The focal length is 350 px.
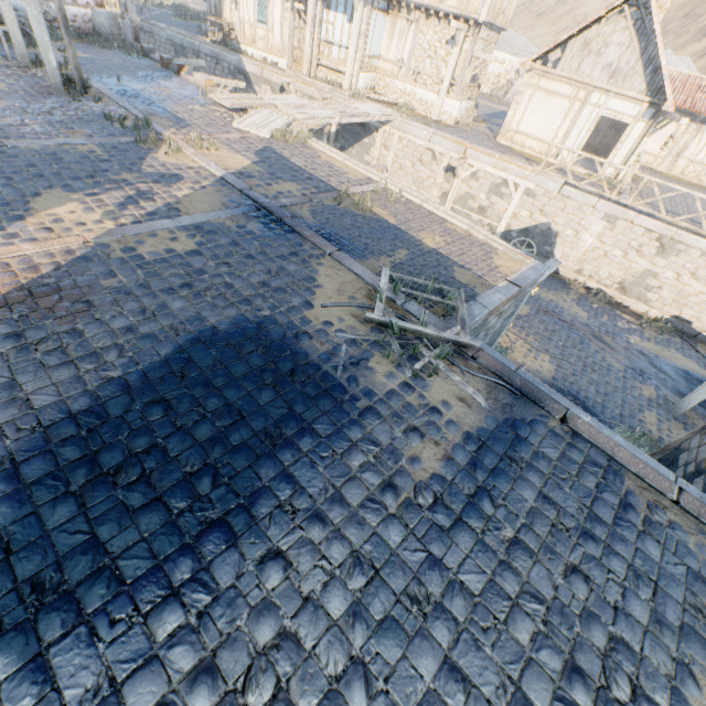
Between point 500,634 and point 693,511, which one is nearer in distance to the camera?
point 500,634

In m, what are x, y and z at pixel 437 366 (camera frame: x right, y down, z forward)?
(1.19, 0.19, 4.98)

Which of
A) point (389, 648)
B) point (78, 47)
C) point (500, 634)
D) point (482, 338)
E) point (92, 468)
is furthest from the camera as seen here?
point (78, 47)

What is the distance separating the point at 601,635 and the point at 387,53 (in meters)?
24.0

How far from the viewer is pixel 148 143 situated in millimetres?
8594

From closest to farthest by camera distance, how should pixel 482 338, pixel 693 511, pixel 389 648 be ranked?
1. pixel 389 648
2. pixel 693 511
3. pixel 482 338

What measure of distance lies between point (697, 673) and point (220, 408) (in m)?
4.94

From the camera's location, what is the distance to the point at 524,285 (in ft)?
24.5

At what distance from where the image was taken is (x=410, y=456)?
12.9ft

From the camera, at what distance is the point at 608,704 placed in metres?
2.73

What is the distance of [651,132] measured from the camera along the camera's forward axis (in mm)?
14461

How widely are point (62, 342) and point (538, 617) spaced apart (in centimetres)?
559

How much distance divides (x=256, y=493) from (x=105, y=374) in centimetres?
218

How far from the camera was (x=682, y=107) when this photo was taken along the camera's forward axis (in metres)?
19.2

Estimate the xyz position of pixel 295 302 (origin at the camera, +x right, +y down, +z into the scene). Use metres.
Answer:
(-0.89, -0.77, 5.42)

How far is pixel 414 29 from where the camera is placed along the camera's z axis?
17.5 meters

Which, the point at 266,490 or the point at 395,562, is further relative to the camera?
the point at 266,490

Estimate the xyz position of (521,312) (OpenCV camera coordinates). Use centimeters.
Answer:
(618, -148, 1297)

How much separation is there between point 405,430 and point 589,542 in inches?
84.9

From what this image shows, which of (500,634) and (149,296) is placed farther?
(149,296)

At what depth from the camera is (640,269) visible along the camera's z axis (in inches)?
562

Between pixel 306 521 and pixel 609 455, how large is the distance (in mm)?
3911

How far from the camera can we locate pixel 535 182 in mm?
14656
